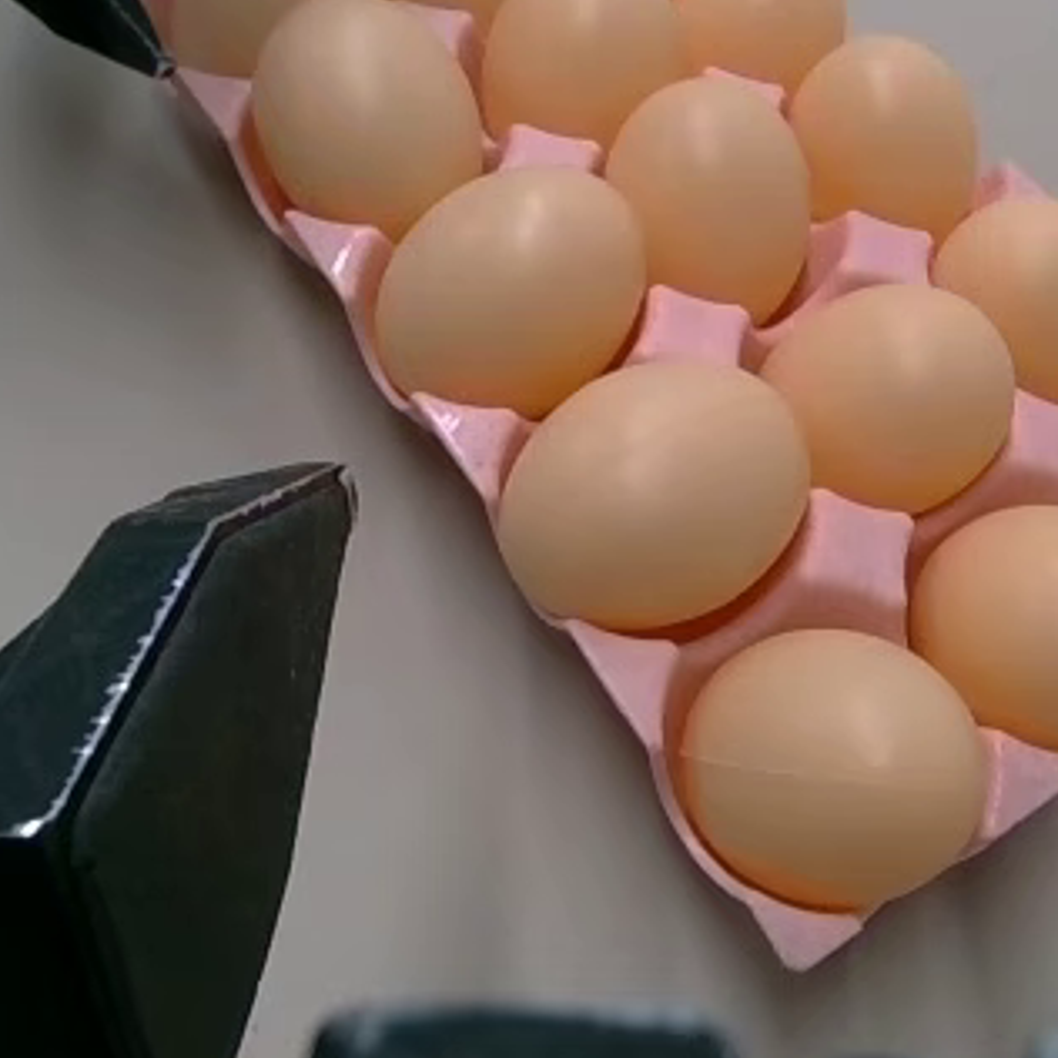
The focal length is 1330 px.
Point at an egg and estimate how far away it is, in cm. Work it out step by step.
Position in the image: (832, 778)
Opposite edges: (701, 833), (961, 703)
Size in pixels = sqrt((961 - 701)^2 + (833 - 703)^2) = 291 px
Physical size: about 4.0 cm
Depth = focal length * physical size / size in pixels = 1330 * 4.0 / 291 = 18.3 cm
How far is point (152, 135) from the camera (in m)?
0.283
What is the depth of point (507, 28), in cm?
25.7
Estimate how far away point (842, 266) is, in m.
0.240
